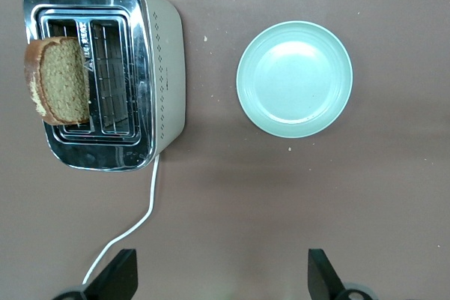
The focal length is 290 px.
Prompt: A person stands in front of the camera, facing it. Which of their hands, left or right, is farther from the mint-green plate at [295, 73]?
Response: Right

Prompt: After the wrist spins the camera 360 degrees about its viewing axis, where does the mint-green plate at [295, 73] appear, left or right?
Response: Right

